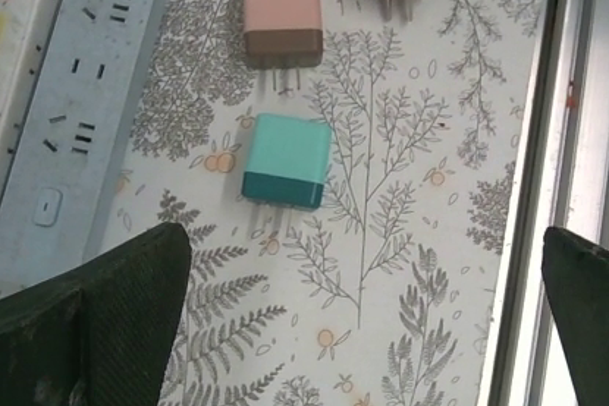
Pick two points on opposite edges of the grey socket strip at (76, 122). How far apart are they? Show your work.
Physical size ≈ 4.7 cm
Edges: (30, 110), (127, 136)
Size in the image = sqrt((127 - 30)^2 + (136 - 110)^2) = 100 px
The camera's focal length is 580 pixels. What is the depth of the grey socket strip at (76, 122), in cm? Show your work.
Depth = focal length * physical size / size in the image = 580 * 4.7 / 100 = 27.3 cm
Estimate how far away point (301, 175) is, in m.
0.292
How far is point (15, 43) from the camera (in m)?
0.281
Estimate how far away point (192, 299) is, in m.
0.304
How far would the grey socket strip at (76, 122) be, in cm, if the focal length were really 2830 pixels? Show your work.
Depth = focal length * physical size / size in the image = 2830 * 4.7 / 100 = 133.0 cm
